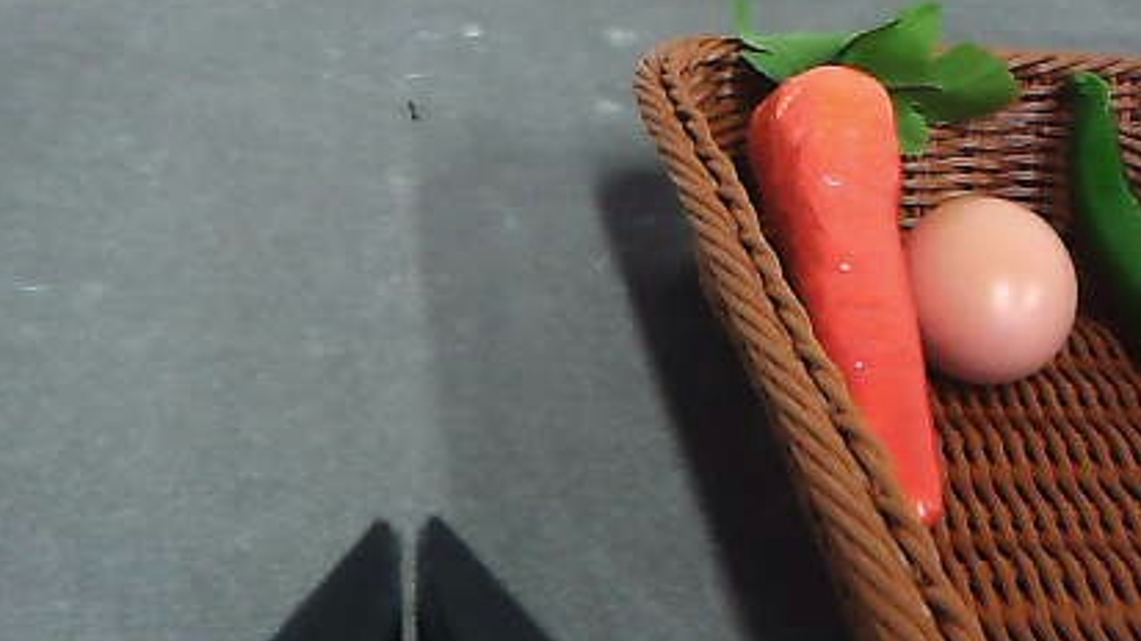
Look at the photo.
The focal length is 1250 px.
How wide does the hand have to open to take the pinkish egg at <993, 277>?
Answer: 0.041 m.
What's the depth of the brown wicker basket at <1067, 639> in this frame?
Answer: 0.262 m.
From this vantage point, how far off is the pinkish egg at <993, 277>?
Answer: 0.313 m.
